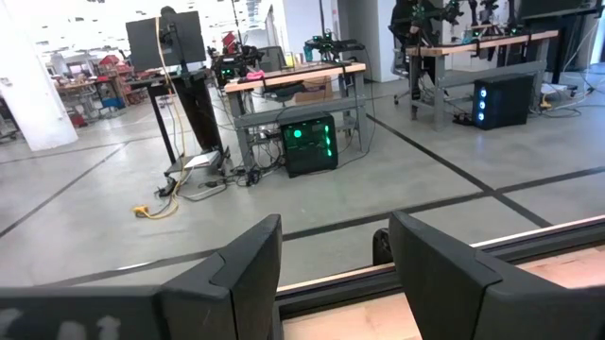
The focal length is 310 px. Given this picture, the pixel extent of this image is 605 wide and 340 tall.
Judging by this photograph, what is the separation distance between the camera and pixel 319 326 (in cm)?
29.1

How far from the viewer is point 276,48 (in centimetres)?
308.1

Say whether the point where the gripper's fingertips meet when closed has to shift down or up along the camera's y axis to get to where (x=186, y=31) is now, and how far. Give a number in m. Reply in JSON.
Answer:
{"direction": "up", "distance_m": 1.214}

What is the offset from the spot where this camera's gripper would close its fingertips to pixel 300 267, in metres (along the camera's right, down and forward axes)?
(-0.040, 0.482, 1.511)

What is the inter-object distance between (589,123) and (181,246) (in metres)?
3.720

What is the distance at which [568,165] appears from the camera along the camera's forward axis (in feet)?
7.196

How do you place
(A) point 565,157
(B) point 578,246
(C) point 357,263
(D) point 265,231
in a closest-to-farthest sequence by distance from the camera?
1. (D) point 265,231
2. (B) point 578,246
3. (C) point 357,263
4. (A) point 565,157

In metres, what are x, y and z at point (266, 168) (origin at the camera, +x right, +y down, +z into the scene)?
(-0.368, -0.042, 2.859)

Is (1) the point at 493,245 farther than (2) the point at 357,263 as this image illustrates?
No

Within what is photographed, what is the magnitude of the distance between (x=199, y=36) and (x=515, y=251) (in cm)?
289.5

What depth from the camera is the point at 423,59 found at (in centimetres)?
340.6

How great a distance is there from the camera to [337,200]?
2.215 m

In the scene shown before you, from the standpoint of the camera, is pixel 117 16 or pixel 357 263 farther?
pixel 117 16

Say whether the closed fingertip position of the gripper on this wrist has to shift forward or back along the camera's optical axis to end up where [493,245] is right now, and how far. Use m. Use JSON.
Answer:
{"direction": "forward", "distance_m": 0.232}

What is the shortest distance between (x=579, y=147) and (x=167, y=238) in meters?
3.222

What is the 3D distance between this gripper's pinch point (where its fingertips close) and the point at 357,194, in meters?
2.185

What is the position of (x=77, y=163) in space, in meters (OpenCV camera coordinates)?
(-2.934, -0.119, 3.909)

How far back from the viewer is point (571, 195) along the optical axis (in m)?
1.859

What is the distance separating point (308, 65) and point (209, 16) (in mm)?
2222

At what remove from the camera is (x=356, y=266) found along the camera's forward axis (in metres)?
1.564

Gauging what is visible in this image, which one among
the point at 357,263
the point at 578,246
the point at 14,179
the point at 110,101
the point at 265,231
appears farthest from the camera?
the point at 110,101

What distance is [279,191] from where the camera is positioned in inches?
98.43

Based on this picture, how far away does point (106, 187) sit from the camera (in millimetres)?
3052

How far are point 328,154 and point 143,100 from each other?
4.850 metres

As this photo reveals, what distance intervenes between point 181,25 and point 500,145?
292.6 cm

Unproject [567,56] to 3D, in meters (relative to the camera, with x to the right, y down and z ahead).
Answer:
(3.657, -1.634, 4.235)
